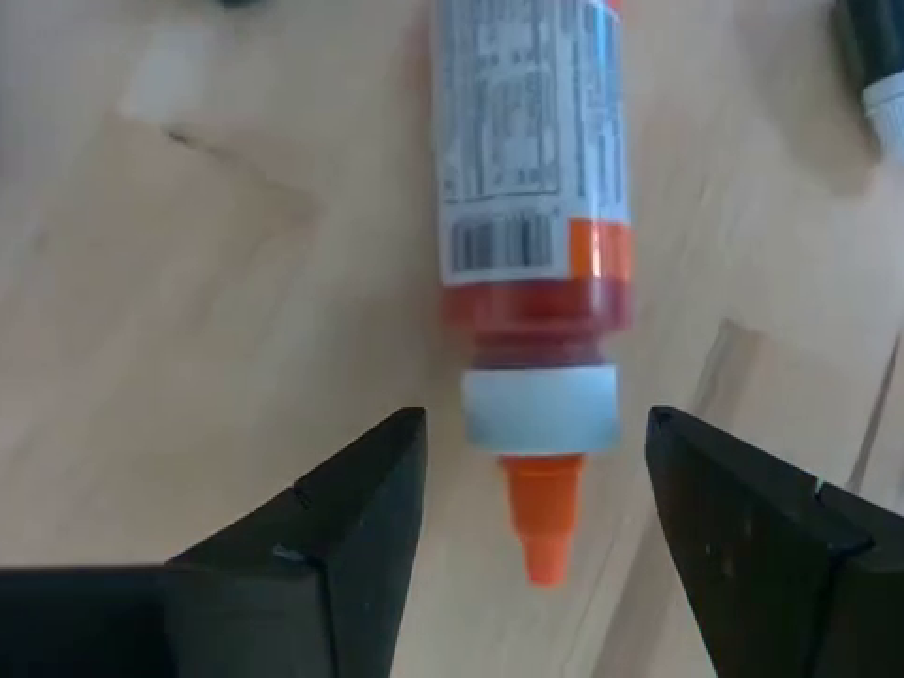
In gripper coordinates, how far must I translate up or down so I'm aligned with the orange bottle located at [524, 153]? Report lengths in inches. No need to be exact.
2 inches up
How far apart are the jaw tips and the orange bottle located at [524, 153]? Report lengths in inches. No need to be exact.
~2 inches
